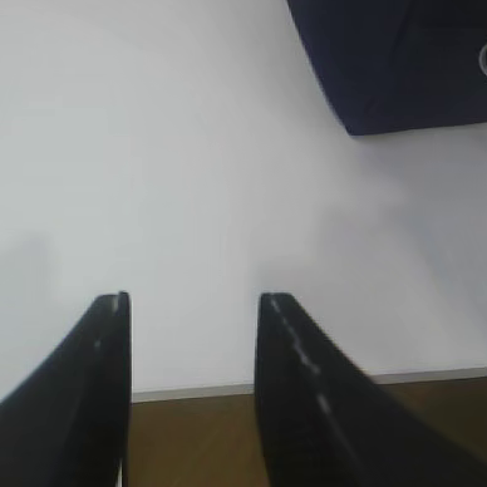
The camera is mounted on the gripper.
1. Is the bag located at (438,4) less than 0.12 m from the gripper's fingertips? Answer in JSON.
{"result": false}
